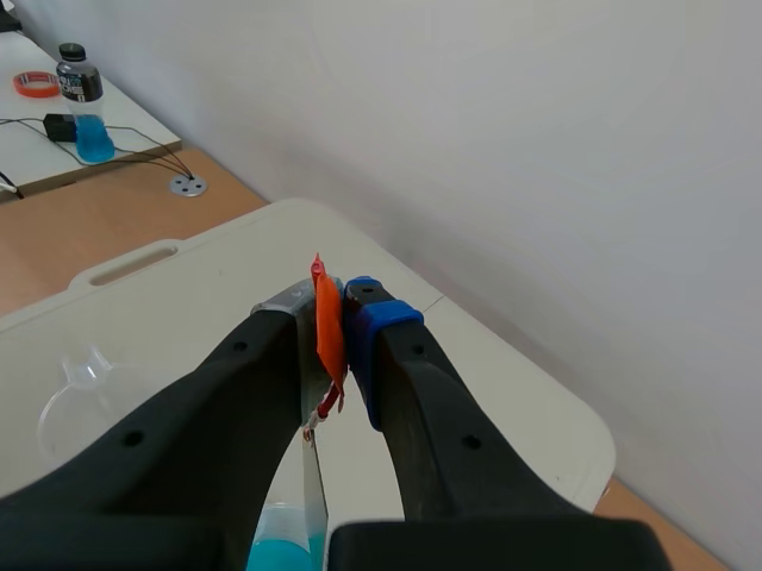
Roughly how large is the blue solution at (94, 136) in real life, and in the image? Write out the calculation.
Physical size ≈ 9.4 cm
Opposite edges: (94, 114), (96, 161)
Apparent size = sqrt((96 - 94)^2 + (161 - 114)^2) = 47 px
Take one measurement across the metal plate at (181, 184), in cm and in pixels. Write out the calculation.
Physical size ≈ 7.4 cm
Opposite edges: (169, 186), (206, 186)
Apparent size = 206 - 169 = 37 px
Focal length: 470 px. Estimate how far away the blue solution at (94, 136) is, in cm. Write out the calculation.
Depth = focal length * physical size / apparent size = 470 * 9.4 / 47 = 94.0 cm
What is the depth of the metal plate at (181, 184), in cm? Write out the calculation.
Depth = focal length * physical size / apparent size = 470 * 7.4 / 37 = 94.0 cm
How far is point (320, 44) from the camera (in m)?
0.729
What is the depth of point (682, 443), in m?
0.656
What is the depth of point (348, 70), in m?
0.721
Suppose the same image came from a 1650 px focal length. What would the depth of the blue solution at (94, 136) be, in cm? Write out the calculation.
Depth = focal length * physical size / apparent size = 1650 * 9.4 / 47 = 330.0 cm
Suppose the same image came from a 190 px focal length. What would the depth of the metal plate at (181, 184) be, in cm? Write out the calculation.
Depth = focal length * physical size / apparent size = 190 * 7.4 / 37 = 38.0 cm
